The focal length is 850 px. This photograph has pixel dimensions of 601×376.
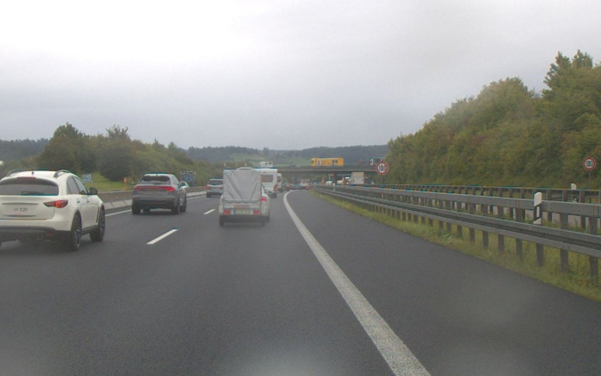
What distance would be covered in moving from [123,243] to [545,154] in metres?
54.8

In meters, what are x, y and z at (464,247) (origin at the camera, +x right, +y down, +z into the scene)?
(3.68, 1.27, 19.26)

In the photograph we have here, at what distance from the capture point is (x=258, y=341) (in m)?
8.15

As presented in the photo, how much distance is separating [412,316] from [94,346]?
3.66 metres

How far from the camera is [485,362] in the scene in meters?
7.35

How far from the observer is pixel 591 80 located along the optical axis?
2580 inches

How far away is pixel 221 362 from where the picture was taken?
7.23 metres

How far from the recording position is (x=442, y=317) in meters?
9.73

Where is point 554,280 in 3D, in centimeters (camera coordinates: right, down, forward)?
(393, 136, 1332)

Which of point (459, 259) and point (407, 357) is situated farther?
point (459, 259)

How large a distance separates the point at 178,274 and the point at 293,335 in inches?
219

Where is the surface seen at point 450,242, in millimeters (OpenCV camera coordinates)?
(3663, 1258, 21033)

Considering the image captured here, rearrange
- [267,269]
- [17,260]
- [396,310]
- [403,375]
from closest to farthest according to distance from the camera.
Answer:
[403,375] < [396,310] < [267,269] < [17,260]

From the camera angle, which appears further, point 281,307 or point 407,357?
point 281,307

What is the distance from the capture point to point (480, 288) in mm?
12534

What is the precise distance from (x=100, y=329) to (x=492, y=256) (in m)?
10.3

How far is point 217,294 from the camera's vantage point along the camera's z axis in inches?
447

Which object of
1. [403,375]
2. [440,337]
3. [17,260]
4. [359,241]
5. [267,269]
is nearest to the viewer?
[403,375]

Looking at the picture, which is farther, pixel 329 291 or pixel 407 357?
pixel 329 291

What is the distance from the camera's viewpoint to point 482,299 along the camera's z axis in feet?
36.5

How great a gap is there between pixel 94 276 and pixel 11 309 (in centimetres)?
339

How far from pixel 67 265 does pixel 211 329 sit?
6.98 m

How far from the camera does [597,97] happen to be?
65.9 metres
